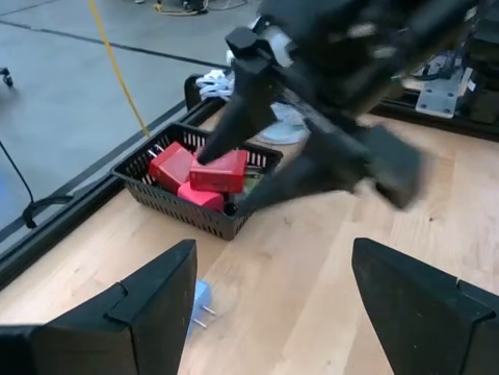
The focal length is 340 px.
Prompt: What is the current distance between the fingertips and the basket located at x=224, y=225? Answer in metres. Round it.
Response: Approx. 0.22 m

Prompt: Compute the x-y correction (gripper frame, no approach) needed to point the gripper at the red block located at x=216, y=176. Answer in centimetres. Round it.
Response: Left: 4 cm and down: 5 cm

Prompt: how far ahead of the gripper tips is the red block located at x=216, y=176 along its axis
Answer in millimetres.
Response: Approx. 224 mm

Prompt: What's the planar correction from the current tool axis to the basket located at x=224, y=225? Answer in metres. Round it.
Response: Left: 0.03 m and down: 0.09 m

